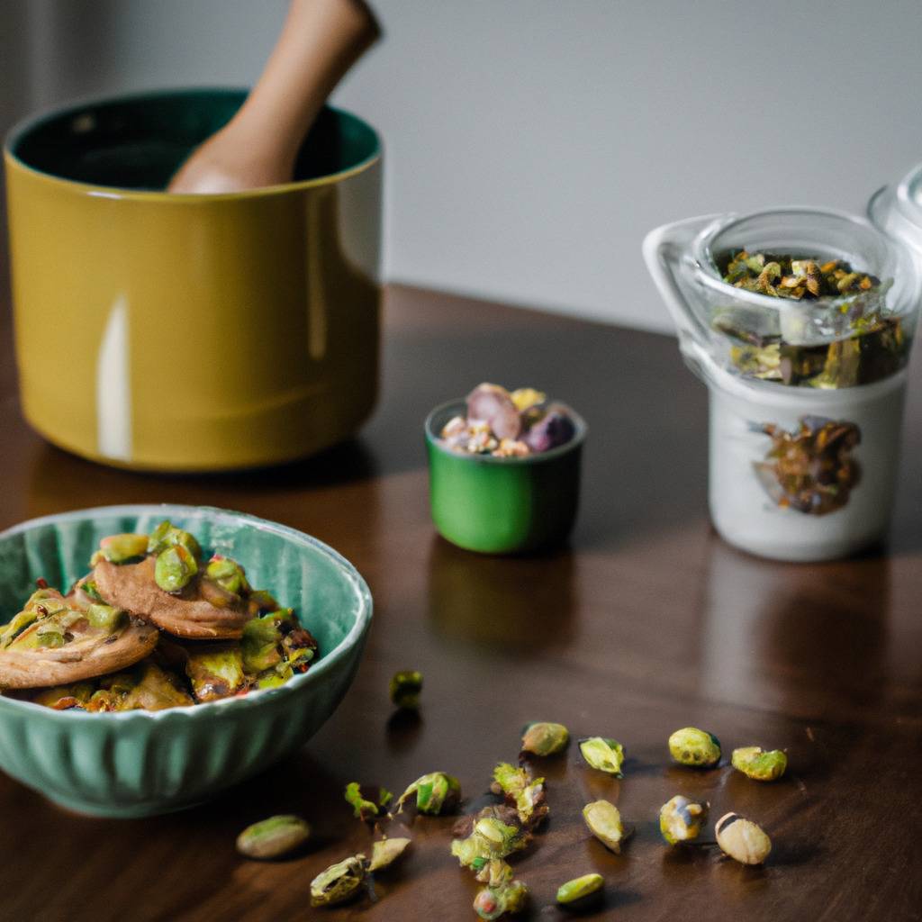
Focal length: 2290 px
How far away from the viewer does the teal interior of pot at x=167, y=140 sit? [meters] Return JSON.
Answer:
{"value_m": 0.798}
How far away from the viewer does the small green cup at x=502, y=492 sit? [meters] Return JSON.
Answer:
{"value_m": 0.700}
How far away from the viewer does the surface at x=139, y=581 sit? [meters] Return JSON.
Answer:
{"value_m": 0.598}
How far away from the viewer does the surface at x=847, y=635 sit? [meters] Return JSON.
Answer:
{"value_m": 0.672}
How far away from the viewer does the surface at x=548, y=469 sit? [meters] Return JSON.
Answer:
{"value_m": 0.699}
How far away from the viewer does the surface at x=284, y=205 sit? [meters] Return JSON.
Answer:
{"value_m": 0.704}
